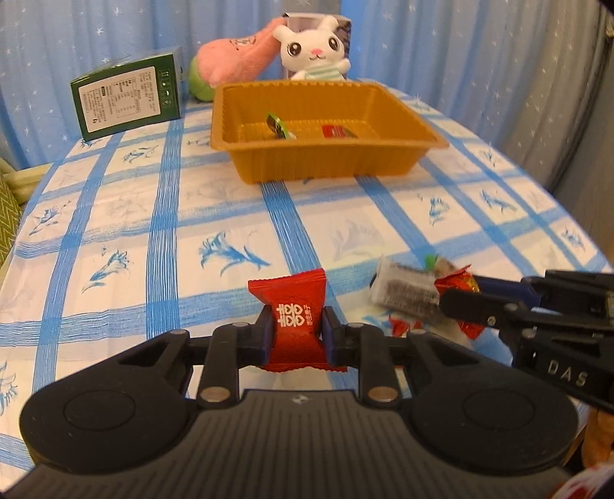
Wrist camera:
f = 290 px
Prompt: I need to know: is the spot at x=116, y=134 over 220 mm from the camera? True or false?
Response: true

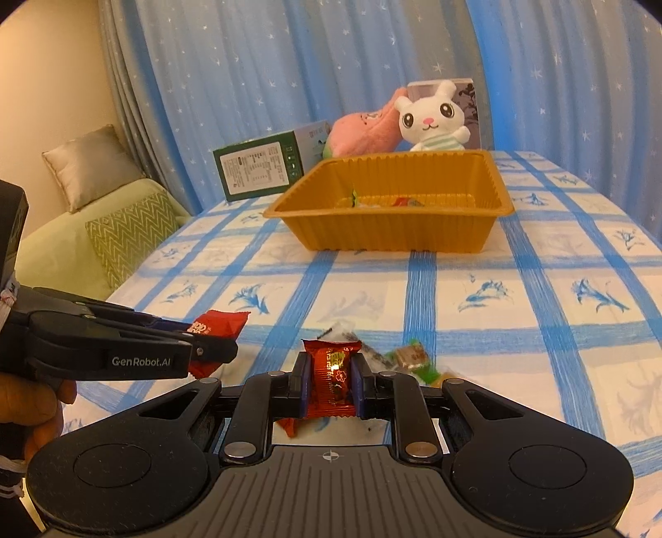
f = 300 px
Prompt: I need to know: is the spot at x=252, y=299 over 200 mm from the camera? True or false?
Response: true

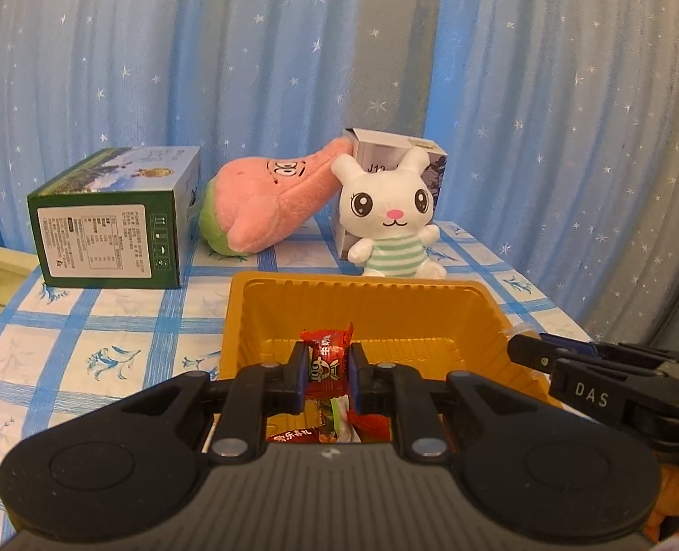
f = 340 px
Prompt: I need to know: is the spot at x=373, y=101 over 1200 mm from the camera? True or false?
Response: false

